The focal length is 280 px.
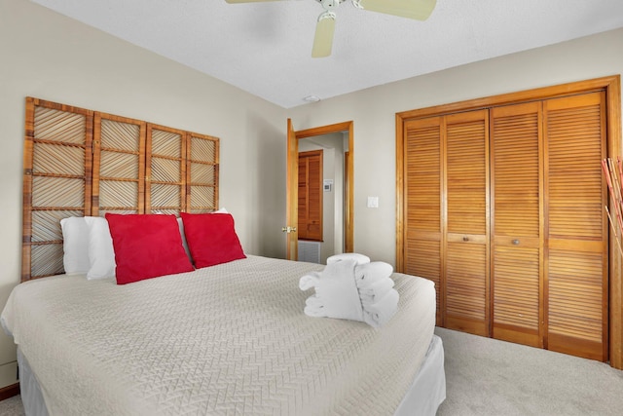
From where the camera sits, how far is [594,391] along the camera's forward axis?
1.81 meters

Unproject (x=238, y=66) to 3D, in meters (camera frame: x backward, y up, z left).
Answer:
(-2.73, 1.37, 0.70)

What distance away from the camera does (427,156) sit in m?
2.88

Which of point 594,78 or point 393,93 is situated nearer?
point 594,78

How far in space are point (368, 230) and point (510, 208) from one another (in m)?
1.34

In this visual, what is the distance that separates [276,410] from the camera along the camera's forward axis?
2.09 ft

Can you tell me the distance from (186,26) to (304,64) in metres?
1.04

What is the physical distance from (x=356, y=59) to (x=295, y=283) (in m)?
2.08

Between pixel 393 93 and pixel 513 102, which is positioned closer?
pixel 513 102

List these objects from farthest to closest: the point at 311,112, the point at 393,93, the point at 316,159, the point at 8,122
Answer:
1. the point at 316,159
2. the point at 311,112
3. the point at 393,93
4. the point at 8,122

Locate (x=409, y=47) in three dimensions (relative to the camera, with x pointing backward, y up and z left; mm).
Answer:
(-2373, 1354, -825)

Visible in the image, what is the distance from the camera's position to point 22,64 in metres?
1.82

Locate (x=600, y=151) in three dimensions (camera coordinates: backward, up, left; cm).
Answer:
(-217, 43, -222)

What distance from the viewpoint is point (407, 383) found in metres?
1.17

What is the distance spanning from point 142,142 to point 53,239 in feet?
3.11

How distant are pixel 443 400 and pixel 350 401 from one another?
1296 millimetres

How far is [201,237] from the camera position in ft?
7.44

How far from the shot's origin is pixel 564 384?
1.88 m

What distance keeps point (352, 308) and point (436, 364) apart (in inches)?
31.7

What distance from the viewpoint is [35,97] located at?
6.11 ft

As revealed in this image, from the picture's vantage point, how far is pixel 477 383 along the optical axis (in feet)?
6.17

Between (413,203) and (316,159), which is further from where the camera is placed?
(316,159)

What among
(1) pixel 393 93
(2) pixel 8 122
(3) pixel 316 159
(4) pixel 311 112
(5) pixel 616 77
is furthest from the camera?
(3) pixel 316 159
